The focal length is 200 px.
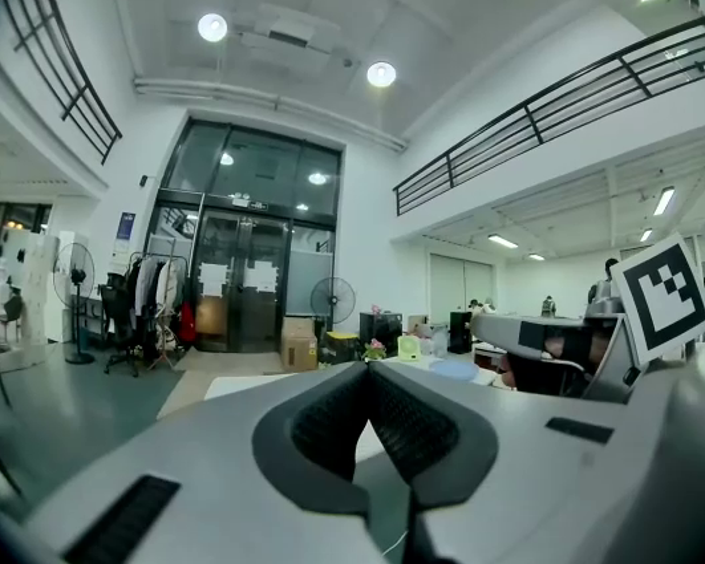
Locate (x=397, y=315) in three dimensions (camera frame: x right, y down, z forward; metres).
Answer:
(0.815, 0.613, 3.597)

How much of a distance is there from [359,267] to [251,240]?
2260mm

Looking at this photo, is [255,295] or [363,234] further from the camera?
[363,234]

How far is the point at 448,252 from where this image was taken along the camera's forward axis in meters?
5.509

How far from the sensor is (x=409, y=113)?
401.8 cm

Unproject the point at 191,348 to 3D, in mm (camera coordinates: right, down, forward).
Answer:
(-2965, 1268, 3161)

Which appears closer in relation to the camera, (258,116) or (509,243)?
(258,116)

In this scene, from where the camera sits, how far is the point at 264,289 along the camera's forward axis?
12.473ft

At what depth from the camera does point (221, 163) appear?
3.483 metres

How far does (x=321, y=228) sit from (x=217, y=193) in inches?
92.17

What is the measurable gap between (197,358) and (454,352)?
5.820 metres

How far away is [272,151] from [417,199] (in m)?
3.489

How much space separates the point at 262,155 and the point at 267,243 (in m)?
2.067

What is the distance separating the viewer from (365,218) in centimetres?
441.4

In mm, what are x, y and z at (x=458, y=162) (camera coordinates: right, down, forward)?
(1964, -2212, 3068)

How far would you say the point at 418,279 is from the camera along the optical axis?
4.962 metres

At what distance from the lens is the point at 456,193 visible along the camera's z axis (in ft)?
9.687

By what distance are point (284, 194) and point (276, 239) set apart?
1.045 metres

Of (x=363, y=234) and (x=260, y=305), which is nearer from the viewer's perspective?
(x=260, y=305)

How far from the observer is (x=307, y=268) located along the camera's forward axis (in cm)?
415.9

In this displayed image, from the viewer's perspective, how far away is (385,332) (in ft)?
11.402
